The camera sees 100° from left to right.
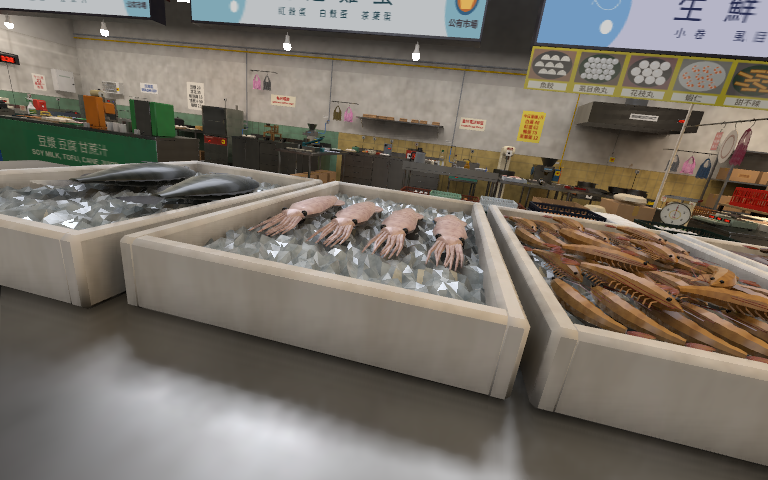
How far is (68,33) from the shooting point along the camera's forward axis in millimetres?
7766

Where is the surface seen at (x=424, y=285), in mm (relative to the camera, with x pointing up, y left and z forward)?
(-48, -42, 339)

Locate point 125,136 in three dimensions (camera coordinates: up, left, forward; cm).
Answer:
(132.9, 332.0, 415.3)

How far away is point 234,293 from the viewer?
11.32 inches

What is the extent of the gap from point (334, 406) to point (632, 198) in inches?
158.90

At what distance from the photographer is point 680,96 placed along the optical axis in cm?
277.7

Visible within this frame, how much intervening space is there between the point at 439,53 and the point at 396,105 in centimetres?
124.0

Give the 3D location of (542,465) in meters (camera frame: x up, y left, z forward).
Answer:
(-0.147, -0.103, 0.211)

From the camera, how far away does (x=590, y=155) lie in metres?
6.164

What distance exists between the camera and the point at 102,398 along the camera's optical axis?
0.721ft

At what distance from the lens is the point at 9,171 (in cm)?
50.0

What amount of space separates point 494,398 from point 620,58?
3625mm

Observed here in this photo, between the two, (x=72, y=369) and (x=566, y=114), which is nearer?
(x=72, y=369)

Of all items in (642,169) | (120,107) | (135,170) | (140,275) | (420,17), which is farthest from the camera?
(120,107)

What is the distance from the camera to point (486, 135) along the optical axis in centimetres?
646.9

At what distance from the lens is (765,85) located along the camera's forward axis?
2.637 meters

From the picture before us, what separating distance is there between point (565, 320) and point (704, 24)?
3.848m

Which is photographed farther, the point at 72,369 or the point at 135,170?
the point at 135,170

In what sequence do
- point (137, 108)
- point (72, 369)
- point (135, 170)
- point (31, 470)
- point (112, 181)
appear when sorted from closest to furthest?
point (31, 470)
point (72, 369)
point (112, 181)
point (135, 170)
point (137, 108)

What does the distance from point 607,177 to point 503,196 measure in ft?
6.233

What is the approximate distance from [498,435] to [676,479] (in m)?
0.114

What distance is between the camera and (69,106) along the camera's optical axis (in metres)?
8.045

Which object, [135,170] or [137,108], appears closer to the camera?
[135,170]
